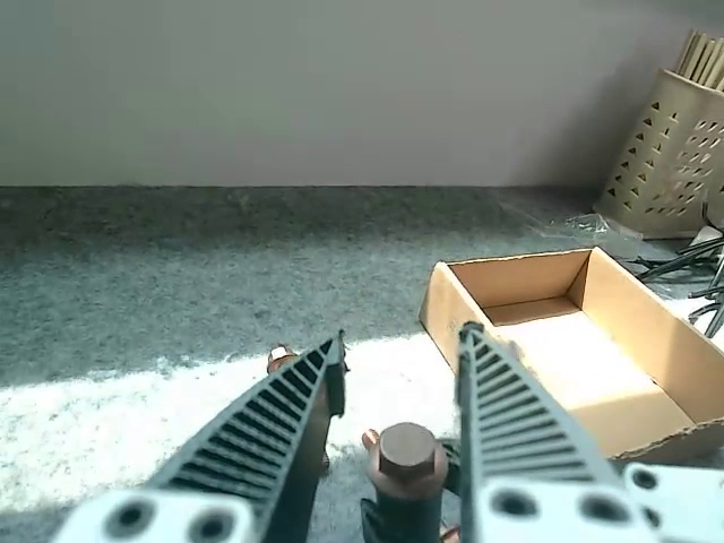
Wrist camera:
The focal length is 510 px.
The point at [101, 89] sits 38.2 centimeters from the camera.
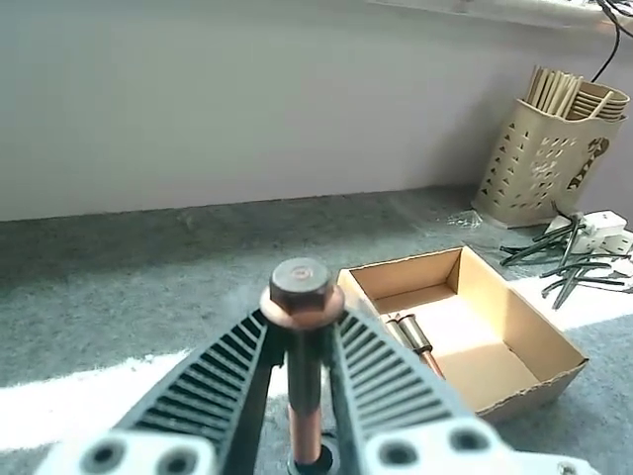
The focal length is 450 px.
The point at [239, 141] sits 49.4 centimeters from the camera.
